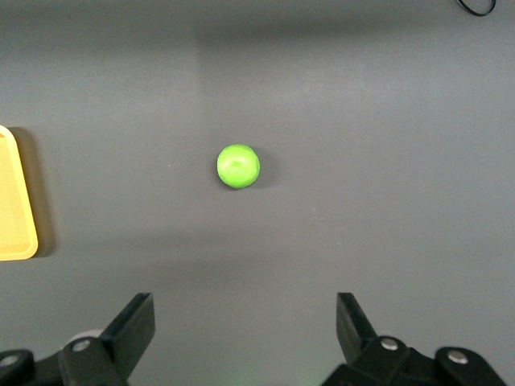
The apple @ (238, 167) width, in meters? 0.076 m
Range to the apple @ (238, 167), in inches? 20.8 in
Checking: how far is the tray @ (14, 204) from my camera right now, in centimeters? 62.2 cm
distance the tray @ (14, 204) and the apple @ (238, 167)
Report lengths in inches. 18.6 in
